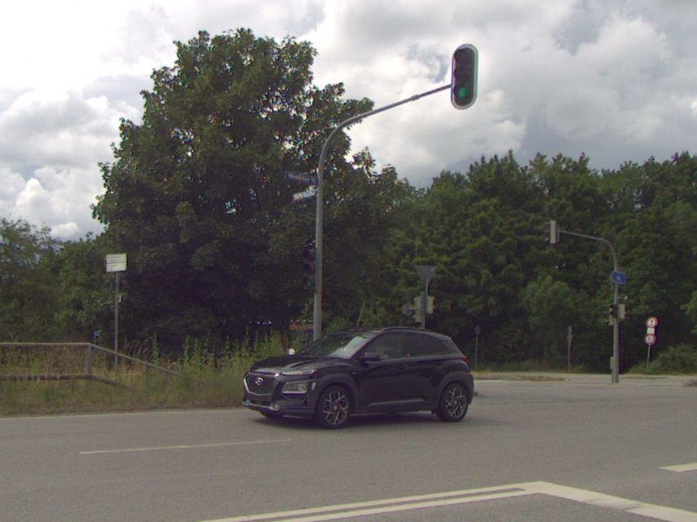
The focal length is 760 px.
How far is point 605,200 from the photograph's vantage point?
238 ft

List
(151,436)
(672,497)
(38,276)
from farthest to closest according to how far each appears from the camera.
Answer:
(38,276)
(151,436)
(672,497)

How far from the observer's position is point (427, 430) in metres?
11.0

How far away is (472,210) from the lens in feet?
188

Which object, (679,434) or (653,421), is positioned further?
(653,421)

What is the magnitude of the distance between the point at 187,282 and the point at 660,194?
48.3 meters

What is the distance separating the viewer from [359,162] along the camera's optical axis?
22930 millimetres

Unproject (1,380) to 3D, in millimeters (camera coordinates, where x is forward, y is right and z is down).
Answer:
(12273, -6016, 1971)

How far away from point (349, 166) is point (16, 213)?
1092 centimetres

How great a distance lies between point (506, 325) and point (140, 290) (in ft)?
121

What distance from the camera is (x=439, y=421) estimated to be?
12.1 meters

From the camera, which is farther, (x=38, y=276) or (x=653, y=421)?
(x=38, y=276)

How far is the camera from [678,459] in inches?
371

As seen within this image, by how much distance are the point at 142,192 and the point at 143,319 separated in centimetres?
333

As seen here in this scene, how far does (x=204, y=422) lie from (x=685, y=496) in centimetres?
620

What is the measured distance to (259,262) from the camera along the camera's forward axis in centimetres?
2115

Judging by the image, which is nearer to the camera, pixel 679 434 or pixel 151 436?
pixel 151 436

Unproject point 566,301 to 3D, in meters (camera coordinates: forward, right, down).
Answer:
(50.94, 13.43, 2.57)

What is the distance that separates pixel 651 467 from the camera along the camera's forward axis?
350 inches

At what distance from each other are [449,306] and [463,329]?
174 inches

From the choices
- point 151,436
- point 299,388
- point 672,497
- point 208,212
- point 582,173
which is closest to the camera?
point 672,497

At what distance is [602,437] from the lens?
11056mm

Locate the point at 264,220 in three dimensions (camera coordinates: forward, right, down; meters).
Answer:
(20.20, -2.25, -1.03)
